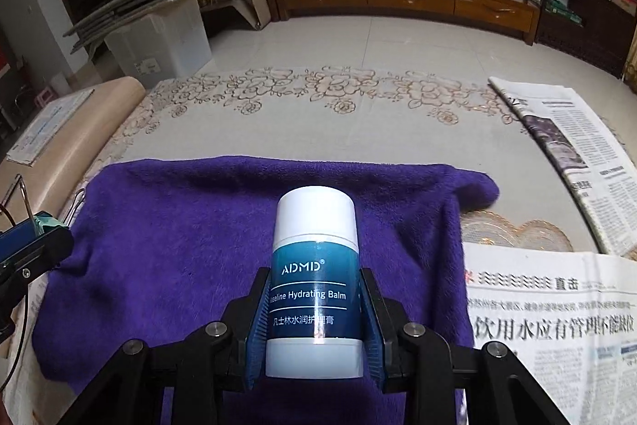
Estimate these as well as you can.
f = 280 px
Query: The small white bottle at 313,341: how wide?
Result: 31 mm
Query: Tell me how far into the scene the small white bottle at 313,341 sits, measured from the camera.
Result: 80 mm
